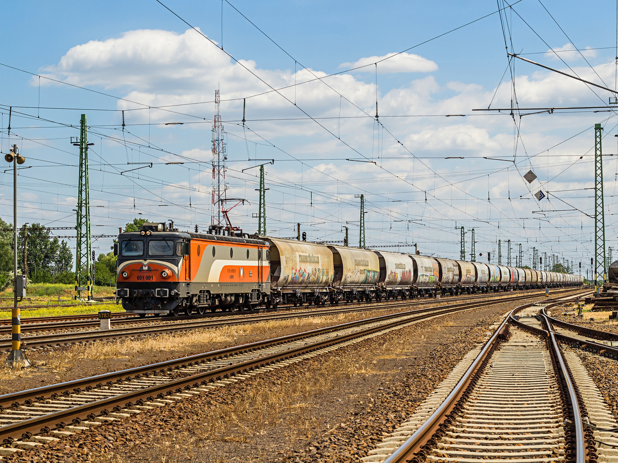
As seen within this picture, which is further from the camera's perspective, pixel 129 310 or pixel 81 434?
pixel 129 310

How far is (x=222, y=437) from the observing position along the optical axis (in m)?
8.72

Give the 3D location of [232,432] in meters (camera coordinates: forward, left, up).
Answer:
(9.00, 1.05, -2.77)

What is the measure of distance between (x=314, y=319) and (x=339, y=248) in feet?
51.8

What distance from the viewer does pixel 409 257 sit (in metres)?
57.3

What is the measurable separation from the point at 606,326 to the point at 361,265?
22.9m

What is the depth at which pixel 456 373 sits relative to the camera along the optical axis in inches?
535

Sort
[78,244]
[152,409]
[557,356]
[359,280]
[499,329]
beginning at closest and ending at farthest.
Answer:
[152,409], [557,356], [499,329], [78,244], [359,280]

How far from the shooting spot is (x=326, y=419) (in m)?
9.64

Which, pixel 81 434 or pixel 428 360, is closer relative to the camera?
pixel 81 434

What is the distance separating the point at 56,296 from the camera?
55.8m

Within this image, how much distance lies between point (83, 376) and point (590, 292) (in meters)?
71.1

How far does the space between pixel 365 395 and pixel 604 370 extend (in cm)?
600

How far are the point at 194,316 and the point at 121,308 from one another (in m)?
10.1

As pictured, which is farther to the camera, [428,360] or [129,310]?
[129,310]

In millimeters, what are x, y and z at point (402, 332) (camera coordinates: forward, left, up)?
(23629, -3393, -3685)

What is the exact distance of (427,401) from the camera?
10.5 meters

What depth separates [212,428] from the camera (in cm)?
912

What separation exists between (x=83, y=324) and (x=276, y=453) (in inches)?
709

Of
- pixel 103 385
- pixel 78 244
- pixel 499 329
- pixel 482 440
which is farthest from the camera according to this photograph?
pixel 78 244

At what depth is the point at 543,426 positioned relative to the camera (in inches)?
343

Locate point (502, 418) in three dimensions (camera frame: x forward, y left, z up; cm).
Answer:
(930, -277, -268)

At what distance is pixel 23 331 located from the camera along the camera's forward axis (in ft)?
71.2
